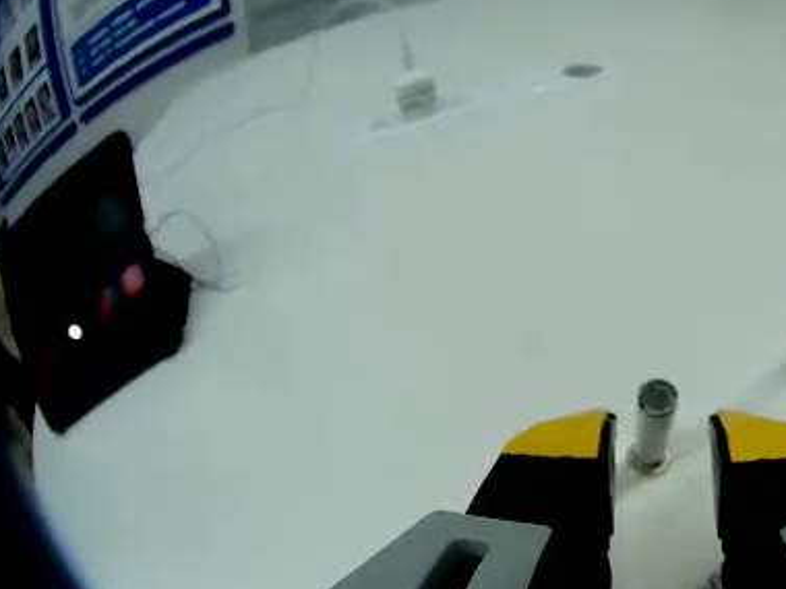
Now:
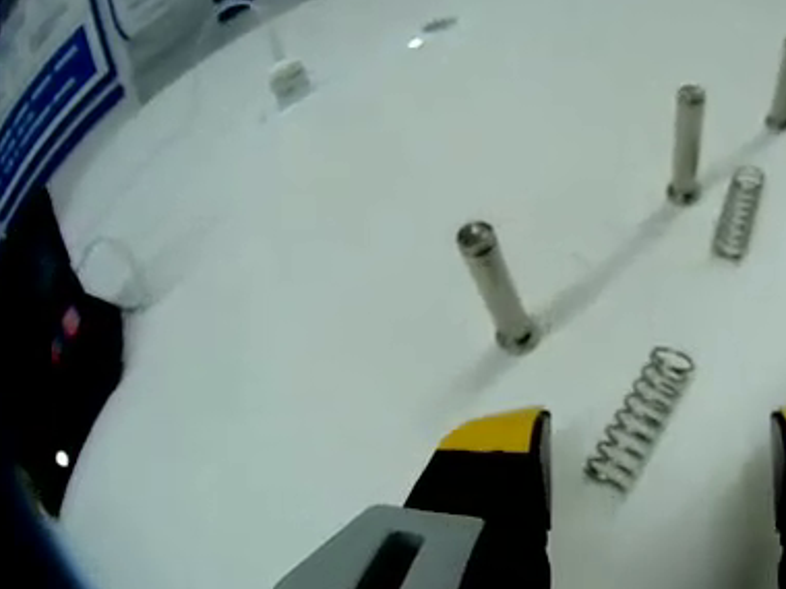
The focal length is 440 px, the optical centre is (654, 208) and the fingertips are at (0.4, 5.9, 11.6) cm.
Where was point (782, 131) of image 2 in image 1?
out of view
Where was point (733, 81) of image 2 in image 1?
out of view
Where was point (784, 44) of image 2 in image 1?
out of view
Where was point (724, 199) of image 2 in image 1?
out of view
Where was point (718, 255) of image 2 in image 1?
out of view
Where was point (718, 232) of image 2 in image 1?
out of view
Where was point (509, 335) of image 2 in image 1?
[641, 458]
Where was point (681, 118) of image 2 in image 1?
out of view
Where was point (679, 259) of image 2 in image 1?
out of view
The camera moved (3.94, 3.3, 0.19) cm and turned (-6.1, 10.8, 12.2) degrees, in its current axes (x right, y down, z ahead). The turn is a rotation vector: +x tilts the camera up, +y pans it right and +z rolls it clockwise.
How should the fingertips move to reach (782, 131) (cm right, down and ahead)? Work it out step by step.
Same point in image 1: out of view, so can't triangulate
Estimated depth: about 25.9 cm
Right of the camera: about 7.9 cm
Down from the camera: about -4.8 cm
From the fingertips = (right, down, depth) - fingertips = (7.9, -4.8, 25.9) - (0.4, 5.9, 11.6) = (7.5, -10.7, 14.3) cm
If I closed now, would that point be between the fingertips? no
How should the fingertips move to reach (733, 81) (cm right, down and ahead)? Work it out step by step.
Same point in image 1: out of view, so can't triangulate
Estimated depth: about 30.1 cm
Right of the camera: about 5.6 cm
Down from the camera: about -9.1 cm
From the fingertips = (right, down, depth) - fingertips = (5.6, -9.1, 30.1) - (0.4, 5.9, 11.6) = (5.2, -15.0, 18.5) cm
If I closed now, would that point be between the fingertips? no
